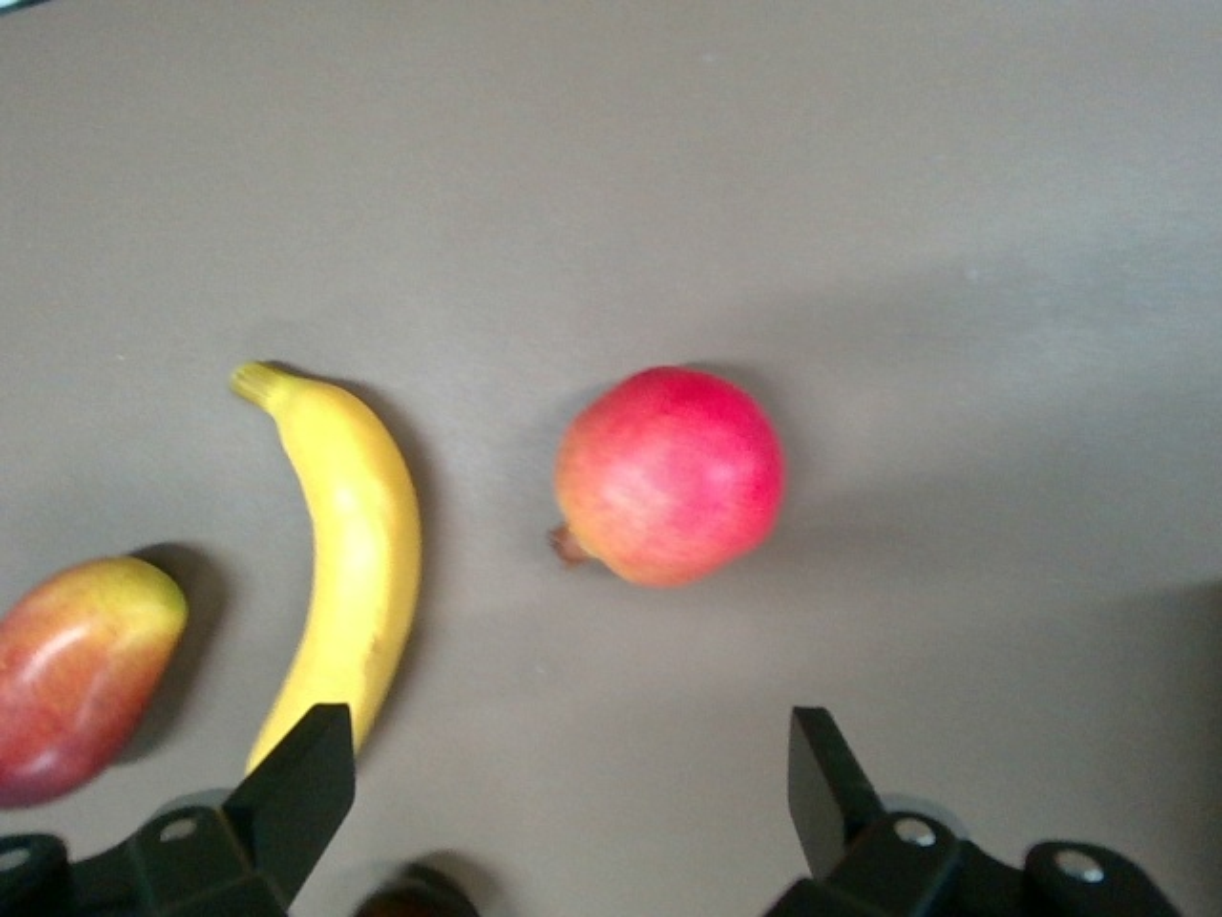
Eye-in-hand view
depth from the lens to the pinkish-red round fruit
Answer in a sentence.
The depth at the pinkish-red round fruit is 22.7 centimeters.
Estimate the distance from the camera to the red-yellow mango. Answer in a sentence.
In camera coordinates, the red-yellow mango has a depth of 28.0 centimeters.
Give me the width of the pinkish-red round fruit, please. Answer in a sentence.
To fit around the pinkish-red round fruit, the fingers should spread 7.7 centimeters.
